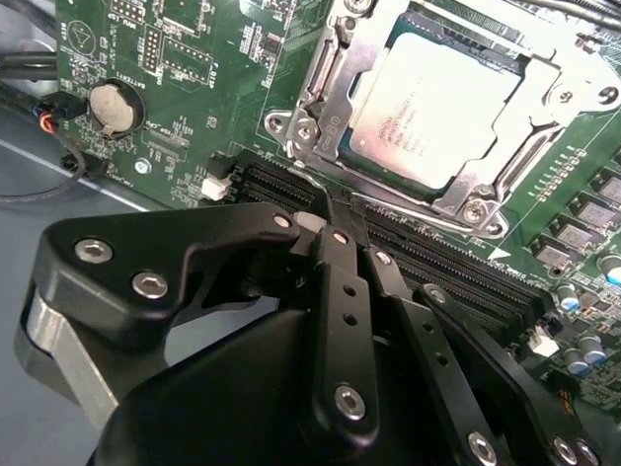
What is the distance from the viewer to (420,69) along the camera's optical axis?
0.121m

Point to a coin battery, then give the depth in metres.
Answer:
(113, 107), 0.159 metres

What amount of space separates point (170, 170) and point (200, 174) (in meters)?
0.015

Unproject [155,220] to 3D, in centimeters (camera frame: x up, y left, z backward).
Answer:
(0.3, 3.4, -8.6)

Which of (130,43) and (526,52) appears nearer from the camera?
(526,52)

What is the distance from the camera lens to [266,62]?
14.0 centimetres

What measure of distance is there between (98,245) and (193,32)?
101 mm

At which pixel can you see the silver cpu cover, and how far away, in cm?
(327, 91), 13.3 cm

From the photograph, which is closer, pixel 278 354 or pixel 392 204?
pixel 278 354

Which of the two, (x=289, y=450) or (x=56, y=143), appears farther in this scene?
(x=56, y=143)

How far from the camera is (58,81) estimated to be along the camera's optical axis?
6.53 inches

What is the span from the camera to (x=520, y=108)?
121mm

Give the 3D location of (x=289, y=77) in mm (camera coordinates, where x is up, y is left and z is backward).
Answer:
(56, 7, -140)

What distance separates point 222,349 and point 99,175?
0.483 ft

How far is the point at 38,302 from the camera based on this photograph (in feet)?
0.227

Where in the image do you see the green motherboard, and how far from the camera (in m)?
[185,56], 0.146 m

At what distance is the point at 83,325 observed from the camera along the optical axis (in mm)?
67

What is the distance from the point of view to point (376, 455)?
0.064m

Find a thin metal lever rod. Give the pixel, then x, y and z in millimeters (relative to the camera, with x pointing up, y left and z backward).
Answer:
(534, 156), at (26, -75, -130)

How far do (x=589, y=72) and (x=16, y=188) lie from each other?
0.717 feet

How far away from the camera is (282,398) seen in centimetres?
6.7
